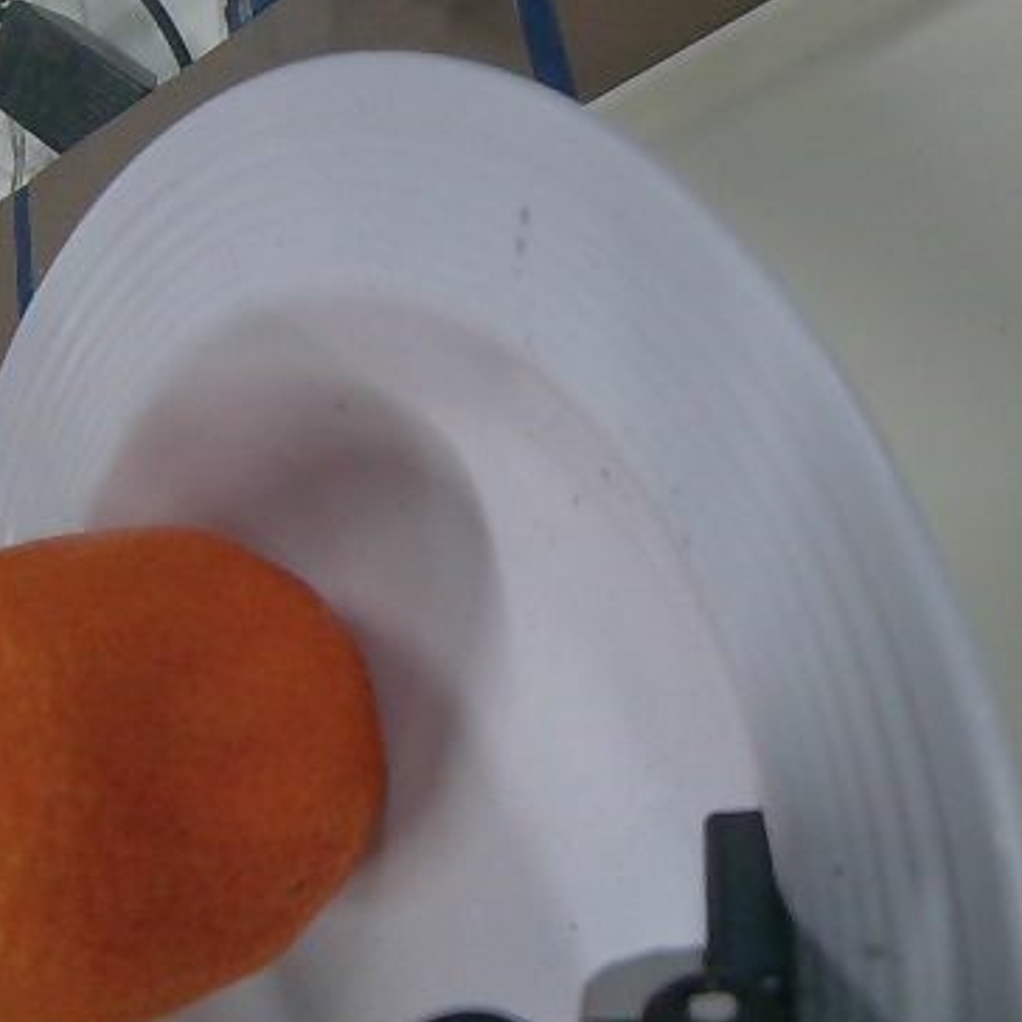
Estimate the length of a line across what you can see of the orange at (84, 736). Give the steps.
True size ≈ 7.1 cm
Edge pixels: (39, 543), (152, 1021)
Size in pixels = sqrt((152 - 39)^2 + (1021 - 543)^2) = 491 px
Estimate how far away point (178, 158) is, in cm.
19.5
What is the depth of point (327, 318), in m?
0.173
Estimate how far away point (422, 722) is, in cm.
19.3
